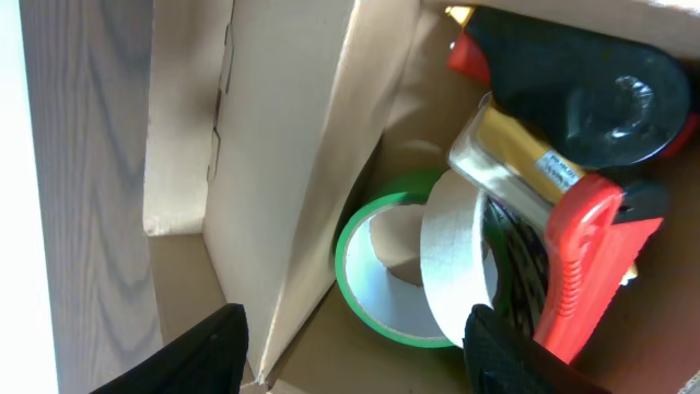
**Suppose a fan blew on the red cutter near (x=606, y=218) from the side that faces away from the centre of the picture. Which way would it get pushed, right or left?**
left

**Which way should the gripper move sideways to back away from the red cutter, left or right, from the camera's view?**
left

